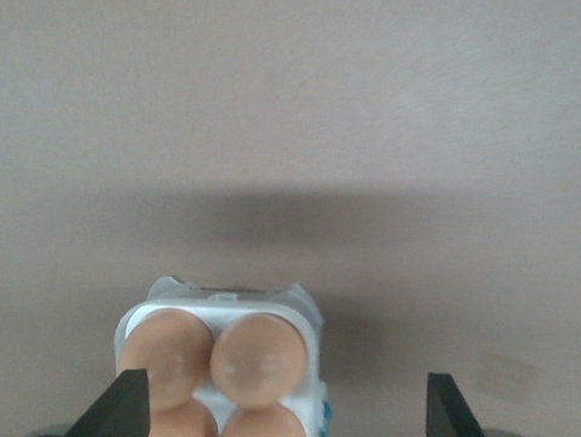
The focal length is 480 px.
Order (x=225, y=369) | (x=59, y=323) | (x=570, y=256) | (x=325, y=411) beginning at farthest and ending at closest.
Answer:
(x=59, y=323) > (x=325, y=411) > (x=570, y=256) > (x=225, y=369)

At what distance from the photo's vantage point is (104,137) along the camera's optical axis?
0.892ft

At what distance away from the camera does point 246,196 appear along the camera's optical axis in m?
0.262

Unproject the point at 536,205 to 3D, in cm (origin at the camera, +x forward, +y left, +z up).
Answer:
(23.4, -12.6, 0.7)

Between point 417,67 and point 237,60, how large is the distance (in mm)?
94

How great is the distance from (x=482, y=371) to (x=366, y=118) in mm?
150

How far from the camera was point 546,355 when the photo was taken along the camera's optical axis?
243mm

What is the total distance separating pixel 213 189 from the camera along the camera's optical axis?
0.868 feet

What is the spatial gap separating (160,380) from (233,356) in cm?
3.3

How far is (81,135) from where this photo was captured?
274 mm

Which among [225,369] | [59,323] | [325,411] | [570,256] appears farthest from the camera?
[59,323]

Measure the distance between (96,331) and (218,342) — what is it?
0.105 metres

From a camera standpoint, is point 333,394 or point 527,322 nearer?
point 527,322

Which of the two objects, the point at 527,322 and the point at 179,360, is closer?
the point at 179,360

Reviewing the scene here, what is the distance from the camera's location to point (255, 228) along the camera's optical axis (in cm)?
26.3

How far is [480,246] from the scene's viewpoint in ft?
0.794

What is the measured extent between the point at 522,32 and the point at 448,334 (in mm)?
160

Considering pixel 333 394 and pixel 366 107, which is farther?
pixel 333 394

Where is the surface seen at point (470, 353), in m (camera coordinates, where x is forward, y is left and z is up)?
(0.250, -0.097, -0.073)

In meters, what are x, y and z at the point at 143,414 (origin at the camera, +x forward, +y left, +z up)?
(0.150, 0.045, -0.061)

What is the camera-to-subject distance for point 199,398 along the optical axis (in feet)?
0.770

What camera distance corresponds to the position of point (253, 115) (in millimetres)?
255

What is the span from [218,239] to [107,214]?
67mm
